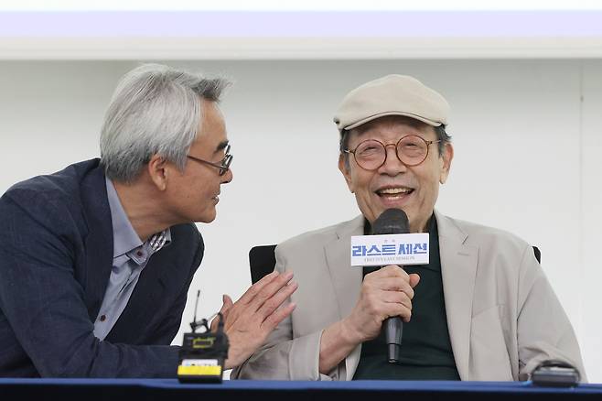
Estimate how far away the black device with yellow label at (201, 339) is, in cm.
360.6
